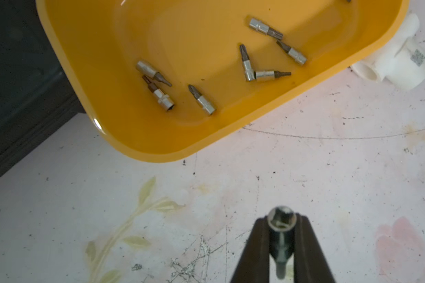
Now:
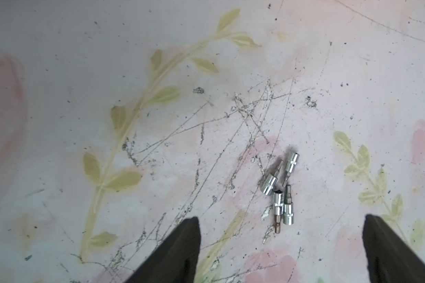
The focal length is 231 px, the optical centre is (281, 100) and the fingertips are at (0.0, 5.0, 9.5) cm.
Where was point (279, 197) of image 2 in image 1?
out of view
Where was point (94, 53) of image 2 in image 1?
[36, 263]
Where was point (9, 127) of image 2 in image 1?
out of view
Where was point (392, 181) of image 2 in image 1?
out of view
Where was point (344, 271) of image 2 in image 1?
out of view
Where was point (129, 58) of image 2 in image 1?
[67, 257]
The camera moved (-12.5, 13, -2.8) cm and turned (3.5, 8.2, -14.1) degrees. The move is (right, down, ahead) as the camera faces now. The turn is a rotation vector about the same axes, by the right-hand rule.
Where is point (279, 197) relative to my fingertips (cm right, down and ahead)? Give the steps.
Match in image 1: out of view, so can't triangulate
Depth by eye ≈ 22.0 cm
Right of the camera ≈ -0.1 cm
Down from the camera ≈ 8.6 cm
From the fingertips = (right, down, depth) − fingertips = (-0.1, 8.6, 22.0) − (0.0, 5.0, 9.5) = (-0.1, 3.6, 12.5) cm
Between the fingers? no
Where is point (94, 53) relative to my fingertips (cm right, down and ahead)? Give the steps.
Match in image 1: (36, 263)
Lens distortion: small
Corrected for the turn = (36, 263) rotated by (-3.5, -8.2, 14.1) degrees = (-109, 235)
Disparity in x = -109 − 94 = -203 px
Pixels from centre = -109 − 281 = -390 px
Depth = (focal length × move right − pixels from centre × move ahead) ÷ disparity = (231 × (-12.5) − (-390) × (-2.8)) ÷ (-203) = (-2887.5 − 1092) ÷ (-203) = -3979.5 ÷ (-203) = 19.6 cm
Right of the camera ≈ -15.8 cm
Down from the camera ≈ -3.7 cm
From the fingertips = (right, down, depth) − fingertips = (-15.8, -3.7, 19.6) − (0.0, 5.0, 9.5) = (-15.8, -8.7, 10.1) cm
Between the fingers? no
